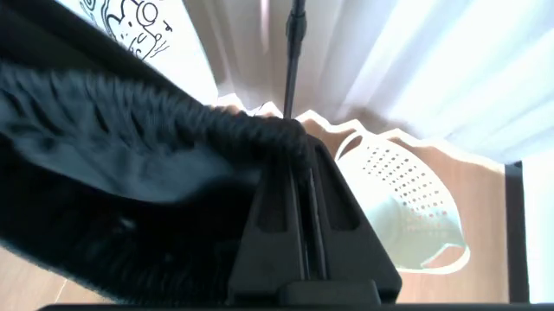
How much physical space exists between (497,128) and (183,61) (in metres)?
1.112

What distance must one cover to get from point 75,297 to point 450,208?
1.340 meters

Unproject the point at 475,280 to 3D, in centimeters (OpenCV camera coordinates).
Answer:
(78.3, 49.5, 110.5)

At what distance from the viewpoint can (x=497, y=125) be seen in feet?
3.353

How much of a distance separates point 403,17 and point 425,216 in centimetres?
66.3

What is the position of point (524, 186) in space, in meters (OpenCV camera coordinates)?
(1.025, 0.129, 1.164)

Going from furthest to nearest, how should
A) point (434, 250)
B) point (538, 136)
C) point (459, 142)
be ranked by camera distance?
1. point (459, 142)
2. point (538, 136)
3. point (434, 250)

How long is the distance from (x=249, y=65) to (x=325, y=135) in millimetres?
484

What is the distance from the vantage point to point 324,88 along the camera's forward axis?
1.117 metres

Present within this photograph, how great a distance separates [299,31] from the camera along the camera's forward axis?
0.470 meters

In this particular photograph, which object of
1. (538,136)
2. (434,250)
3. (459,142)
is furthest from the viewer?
(459,142)

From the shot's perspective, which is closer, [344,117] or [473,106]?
[473,106]

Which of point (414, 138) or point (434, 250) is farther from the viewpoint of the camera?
point (414, 138)

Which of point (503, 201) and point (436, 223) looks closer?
point (436, 223)

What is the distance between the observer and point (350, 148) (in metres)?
1.015

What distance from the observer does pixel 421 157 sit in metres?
1.283

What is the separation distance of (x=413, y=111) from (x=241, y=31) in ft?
2.304

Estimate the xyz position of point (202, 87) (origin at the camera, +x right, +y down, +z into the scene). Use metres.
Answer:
(-0.236, -0.214, 0.896)

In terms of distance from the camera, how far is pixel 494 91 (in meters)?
0.868

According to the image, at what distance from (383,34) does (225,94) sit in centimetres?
72.0

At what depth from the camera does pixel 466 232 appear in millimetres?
1169

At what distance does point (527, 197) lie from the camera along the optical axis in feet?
3.724

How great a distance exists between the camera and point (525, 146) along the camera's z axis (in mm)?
1093
